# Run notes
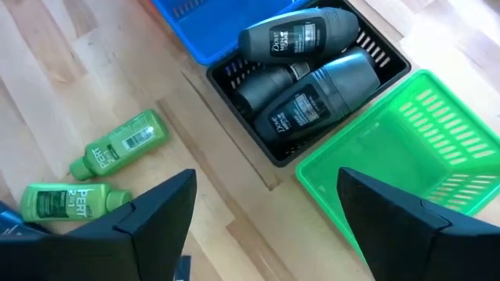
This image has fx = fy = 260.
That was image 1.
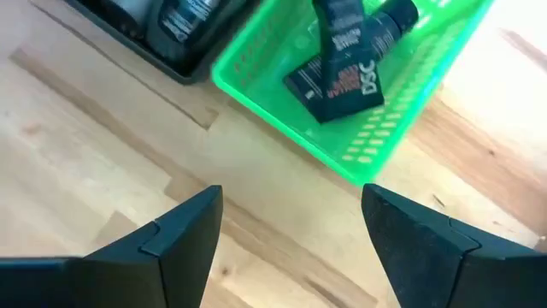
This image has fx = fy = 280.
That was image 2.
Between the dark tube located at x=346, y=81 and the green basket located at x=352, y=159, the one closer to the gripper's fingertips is the green basket.
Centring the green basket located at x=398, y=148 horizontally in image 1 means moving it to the left.
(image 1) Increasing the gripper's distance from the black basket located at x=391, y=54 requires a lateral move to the left.
